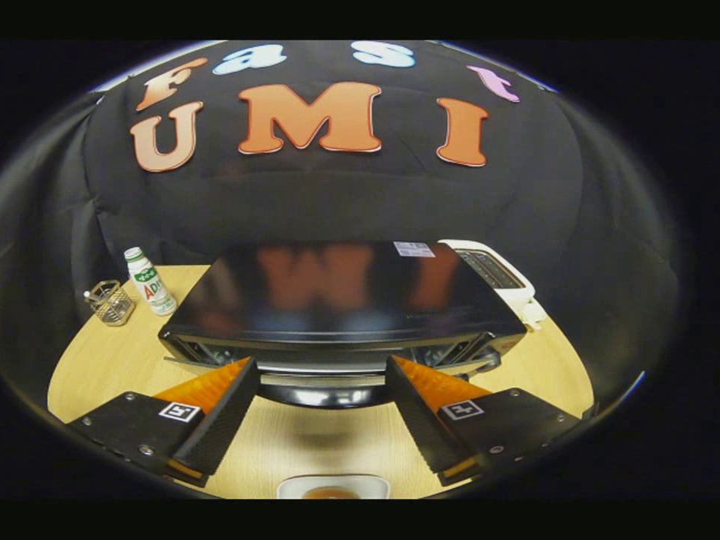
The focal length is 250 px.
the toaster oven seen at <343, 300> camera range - 0.25 meters
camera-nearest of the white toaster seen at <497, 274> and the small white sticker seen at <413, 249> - the small white sticker
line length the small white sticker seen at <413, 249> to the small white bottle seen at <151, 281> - 0.53 meters
